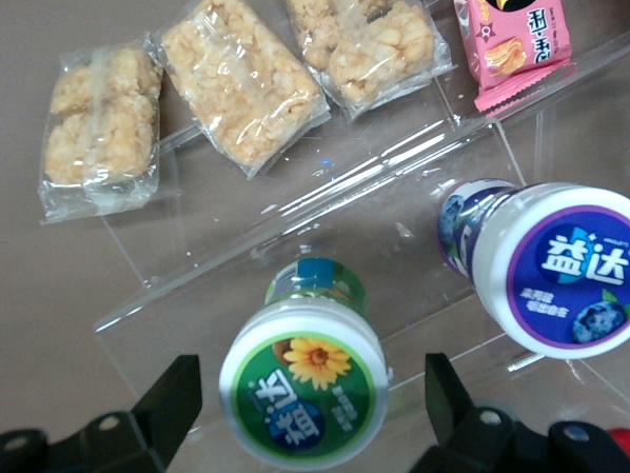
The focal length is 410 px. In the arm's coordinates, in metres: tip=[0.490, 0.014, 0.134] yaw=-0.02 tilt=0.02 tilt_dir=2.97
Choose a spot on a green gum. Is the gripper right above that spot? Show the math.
Green gum: pixel (304, 382)
Going straight down, the gripper lands at: (316, 360)
Error right in the picture ~ -0.001 m
Error up in the picture ~ 0.007 m, after correcting for the viewing angle (in raw pixels, the point is below the landing spot)
Picture right, in the arm's axes = (cos(yaw), sin(yaw)) = (cos(-0.02), sin(-0.02)) = (1.000, -0.020)
Picture up, in the arm's axes = (-sin(yaw), cos(yaw)) = (0.020, 1.000)
Move = error right * picture right + error up * picture up = -0.001 * (1.000, -0.020) + 0.007 * (0.020, 1.000) = (-0.001, 0.007) m
Target = tip + move = (0.490, 0.014) + (-0.001, 0.007) = (0.489, 0.021) m
Length of the move = sqrt((-0.001)**2 + 0.007**2) = 0.007 m
Lined up (within 0.02 m)? 0.007 < 0.02, so yes
